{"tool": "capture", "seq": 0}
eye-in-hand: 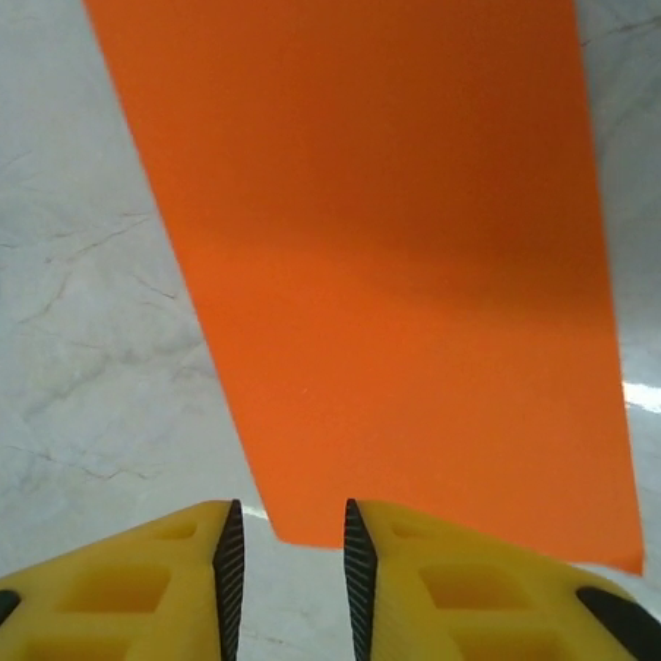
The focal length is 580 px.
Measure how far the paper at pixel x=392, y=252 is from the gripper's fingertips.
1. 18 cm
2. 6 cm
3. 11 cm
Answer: 2. 6 cm
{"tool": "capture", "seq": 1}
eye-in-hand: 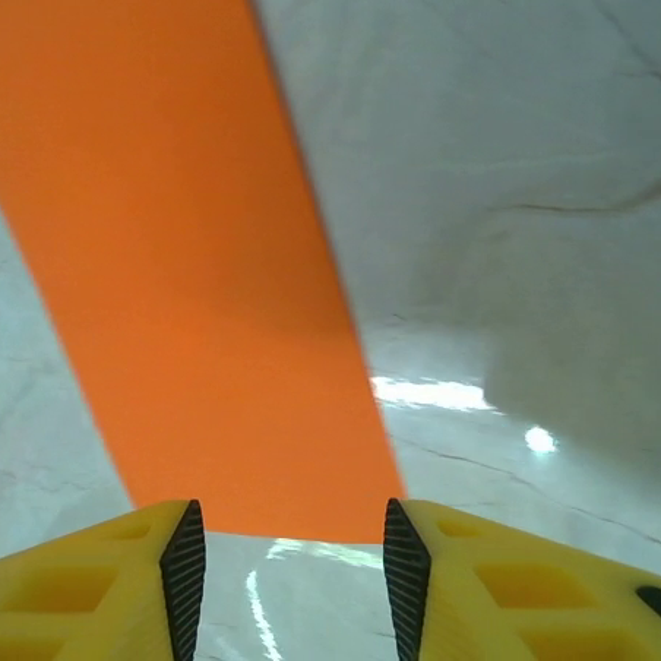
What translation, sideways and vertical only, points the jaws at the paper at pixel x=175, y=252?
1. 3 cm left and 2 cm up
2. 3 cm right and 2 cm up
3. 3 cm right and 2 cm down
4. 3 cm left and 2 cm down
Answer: 1. 3 cm left and 2 cm up
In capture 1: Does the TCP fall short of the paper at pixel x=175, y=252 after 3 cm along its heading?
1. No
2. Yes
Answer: 2. Yes
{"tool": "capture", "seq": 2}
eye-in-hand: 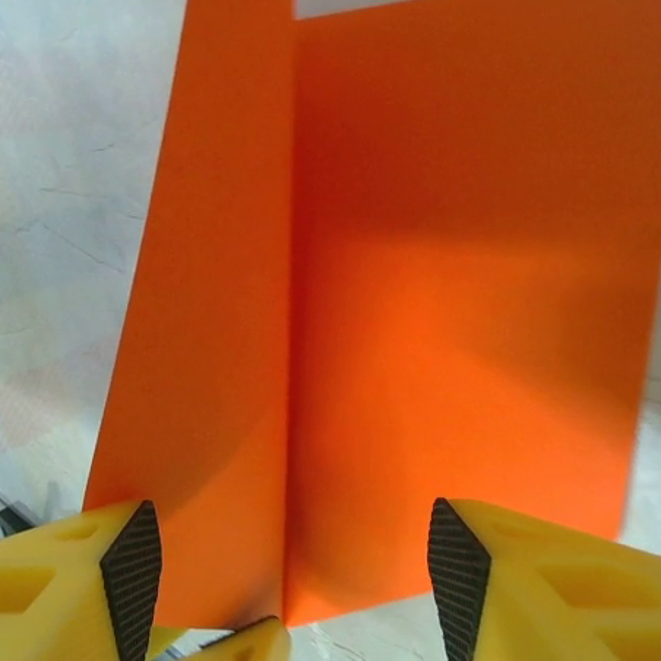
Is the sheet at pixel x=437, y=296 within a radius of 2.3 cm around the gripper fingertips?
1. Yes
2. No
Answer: 2. No
